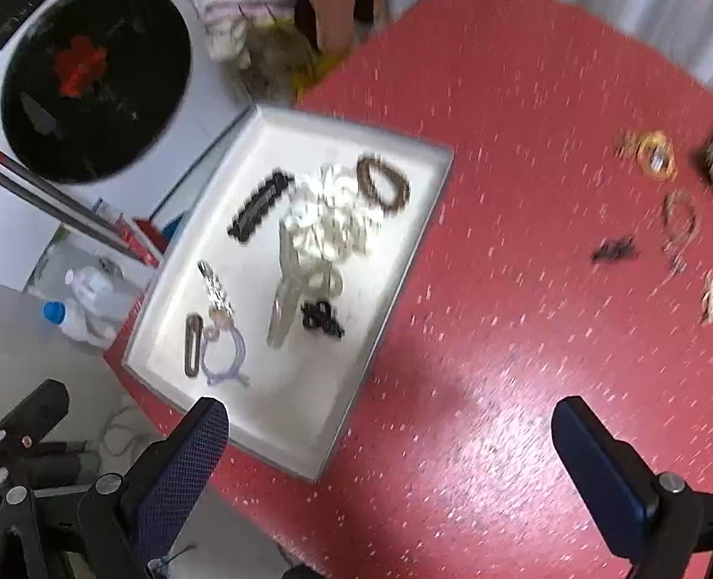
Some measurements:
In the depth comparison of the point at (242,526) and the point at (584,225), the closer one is the point at (584,225).
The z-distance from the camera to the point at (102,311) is 85.6 cm.
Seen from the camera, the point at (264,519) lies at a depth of 28.8 cm.
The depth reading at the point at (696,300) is 26.8 cm.
